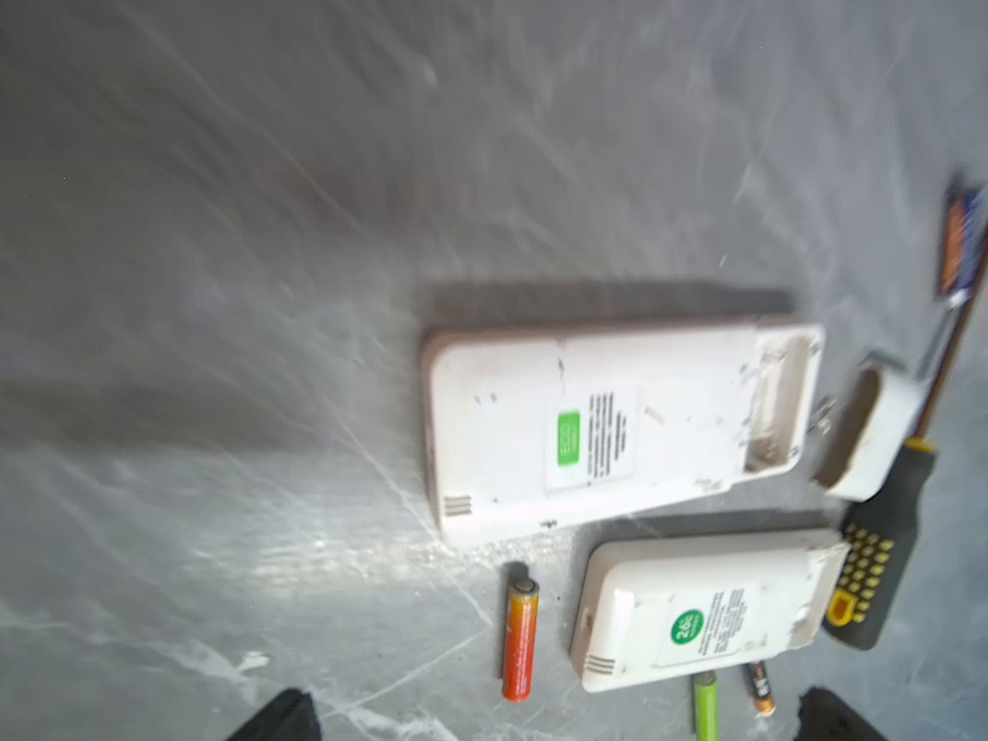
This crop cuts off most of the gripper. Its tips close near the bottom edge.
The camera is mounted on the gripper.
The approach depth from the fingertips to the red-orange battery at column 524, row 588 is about 2.8 in.
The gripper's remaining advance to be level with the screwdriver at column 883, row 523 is 4.9 in.
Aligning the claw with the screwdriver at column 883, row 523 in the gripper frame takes 5.9 in to the right and 2.0 in down.
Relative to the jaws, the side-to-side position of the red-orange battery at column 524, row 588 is 0.4 in to the left.
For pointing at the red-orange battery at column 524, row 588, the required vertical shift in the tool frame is down.
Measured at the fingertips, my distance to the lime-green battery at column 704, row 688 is 6.4 in.
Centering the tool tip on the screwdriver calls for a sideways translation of 5.9 in to the right.
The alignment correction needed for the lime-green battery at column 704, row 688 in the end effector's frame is 2.7 in to the right and 4.4 in down.
